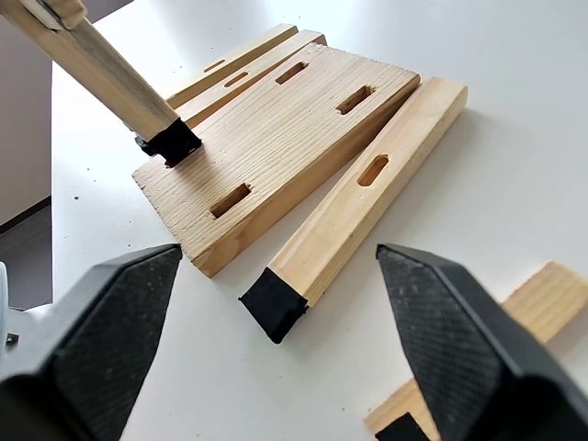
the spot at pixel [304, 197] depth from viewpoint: 8 inches
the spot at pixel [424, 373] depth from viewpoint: 3 inches
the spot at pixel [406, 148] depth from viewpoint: 8 inches
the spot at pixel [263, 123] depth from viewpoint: 10 inches
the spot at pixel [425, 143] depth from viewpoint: 8 inches
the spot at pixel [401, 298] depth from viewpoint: 3 inches
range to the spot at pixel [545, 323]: 5 inches
